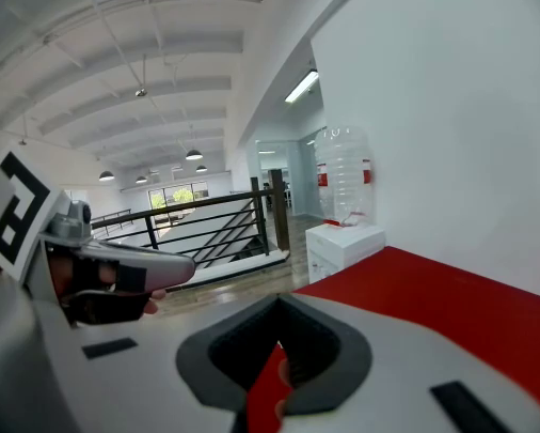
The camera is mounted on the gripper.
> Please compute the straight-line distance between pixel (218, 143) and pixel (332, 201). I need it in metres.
5.880
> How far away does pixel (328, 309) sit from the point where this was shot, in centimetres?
7.9
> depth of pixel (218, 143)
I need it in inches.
215.9
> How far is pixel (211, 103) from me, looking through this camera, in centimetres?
397.9
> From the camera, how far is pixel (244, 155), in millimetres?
4195
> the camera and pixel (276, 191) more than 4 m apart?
Nope.
